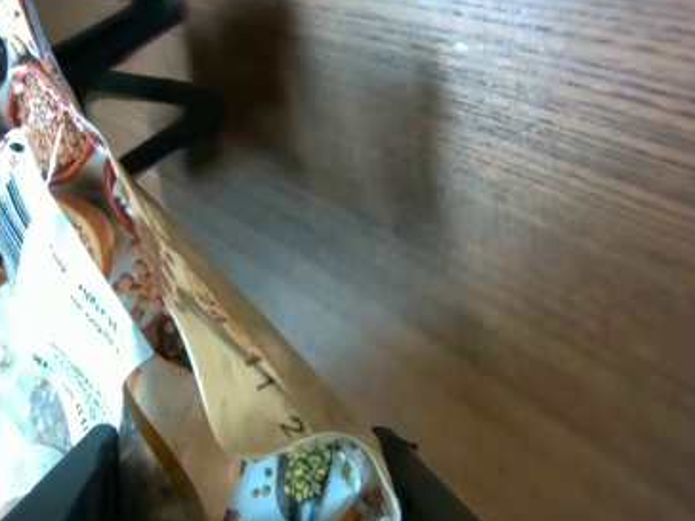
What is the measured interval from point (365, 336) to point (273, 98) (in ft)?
0.315

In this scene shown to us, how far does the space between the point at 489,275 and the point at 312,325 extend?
0.240ft

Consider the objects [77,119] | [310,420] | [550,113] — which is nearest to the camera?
[310,420]

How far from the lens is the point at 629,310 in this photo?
0.163m

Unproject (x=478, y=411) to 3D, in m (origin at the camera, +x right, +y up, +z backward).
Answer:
(0.037, -0.044, -0.191)

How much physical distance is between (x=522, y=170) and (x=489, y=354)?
53 millimetres

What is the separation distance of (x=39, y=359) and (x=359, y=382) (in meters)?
0.127

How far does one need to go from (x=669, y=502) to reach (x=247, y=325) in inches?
4.88

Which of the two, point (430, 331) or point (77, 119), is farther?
point (430, 331)

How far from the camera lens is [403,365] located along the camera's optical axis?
0.678ft

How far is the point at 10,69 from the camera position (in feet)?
0.357

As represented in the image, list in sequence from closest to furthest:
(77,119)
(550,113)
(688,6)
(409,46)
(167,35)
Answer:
(77,119) → (688,6) → (550,113) → (409,46) → (167,35)

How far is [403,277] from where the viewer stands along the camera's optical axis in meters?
0.204

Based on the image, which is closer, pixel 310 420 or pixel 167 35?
pixel 310 420

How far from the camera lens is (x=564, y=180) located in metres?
0.169

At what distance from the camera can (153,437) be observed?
0.273 ft

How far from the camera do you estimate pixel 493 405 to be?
18.8 cm

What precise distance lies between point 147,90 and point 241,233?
73 mm

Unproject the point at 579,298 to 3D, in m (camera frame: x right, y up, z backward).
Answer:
(0.058, -0.010, -0.170)

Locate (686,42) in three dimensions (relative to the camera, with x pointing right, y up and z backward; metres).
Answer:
(0.075, 0.049, -0.150)

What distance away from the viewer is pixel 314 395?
0.084 metres

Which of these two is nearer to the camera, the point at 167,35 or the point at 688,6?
the point at 688,6

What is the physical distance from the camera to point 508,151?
178 millimetres
